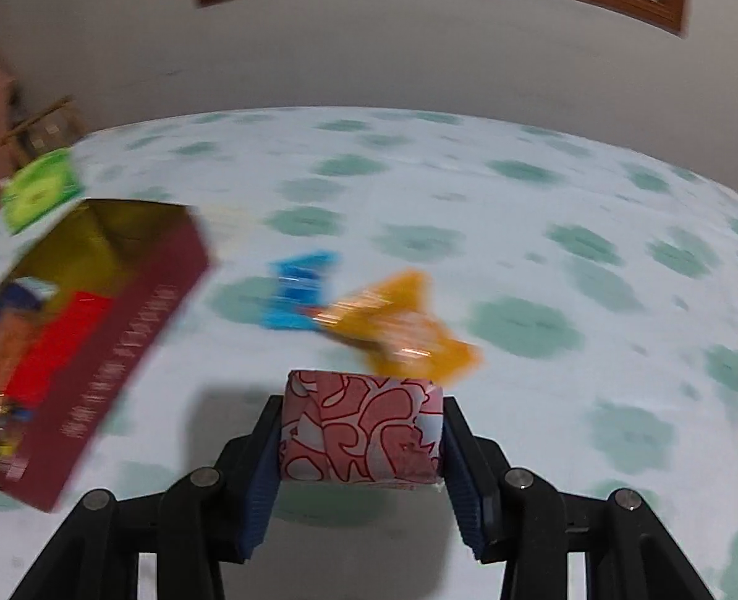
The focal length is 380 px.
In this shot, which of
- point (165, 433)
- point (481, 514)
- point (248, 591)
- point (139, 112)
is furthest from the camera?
point (139, 112)

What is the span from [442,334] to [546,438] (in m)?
0.080

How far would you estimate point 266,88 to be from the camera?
3.677 ft

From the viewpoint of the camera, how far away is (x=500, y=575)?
130 millimetres

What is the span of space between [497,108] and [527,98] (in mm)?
102

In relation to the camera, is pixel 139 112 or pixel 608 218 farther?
pixel 139 112

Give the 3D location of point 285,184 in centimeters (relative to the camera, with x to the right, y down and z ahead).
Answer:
(-8.1, -11.3, 35.5)

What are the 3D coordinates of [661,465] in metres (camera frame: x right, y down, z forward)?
(0.166, 0.092, 0.152)

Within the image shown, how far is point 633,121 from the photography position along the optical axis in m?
0.866

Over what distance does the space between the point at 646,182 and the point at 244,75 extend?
123.8cm

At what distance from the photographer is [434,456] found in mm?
97

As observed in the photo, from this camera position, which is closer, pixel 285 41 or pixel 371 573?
pixel 371 573

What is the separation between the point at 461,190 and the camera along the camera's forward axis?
33.4 centimetres

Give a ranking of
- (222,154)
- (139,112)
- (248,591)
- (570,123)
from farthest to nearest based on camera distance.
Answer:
(139,112) > (570,123) > (222,154) > (248,591)

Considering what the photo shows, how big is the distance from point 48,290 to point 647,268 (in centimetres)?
48.7

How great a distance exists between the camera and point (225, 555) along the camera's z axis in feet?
0.197

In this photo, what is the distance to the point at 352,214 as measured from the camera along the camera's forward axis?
31.3 centimetres

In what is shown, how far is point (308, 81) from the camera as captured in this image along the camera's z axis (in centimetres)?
108.0

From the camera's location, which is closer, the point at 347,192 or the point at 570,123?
the point at 347,192

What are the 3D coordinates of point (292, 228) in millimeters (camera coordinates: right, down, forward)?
(-62, -59, 304)

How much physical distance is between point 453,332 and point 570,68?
1062 millimetres

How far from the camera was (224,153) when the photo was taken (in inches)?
16.68

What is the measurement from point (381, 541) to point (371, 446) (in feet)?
0.282
